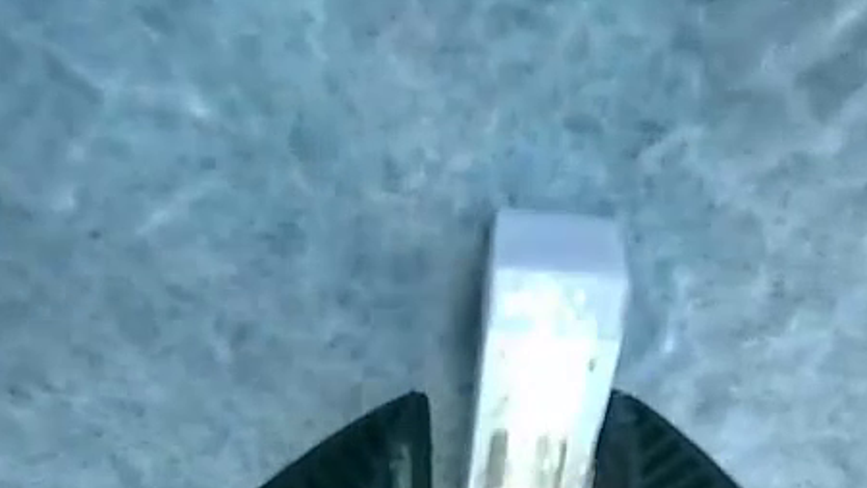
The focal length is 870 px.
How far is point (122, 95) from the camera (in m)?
0.101
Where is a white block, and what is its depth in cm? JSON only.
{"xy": [536, 377], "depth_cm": 11.0}
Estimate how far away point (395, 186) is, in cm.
10.7
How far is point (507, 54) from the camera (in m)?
0.097
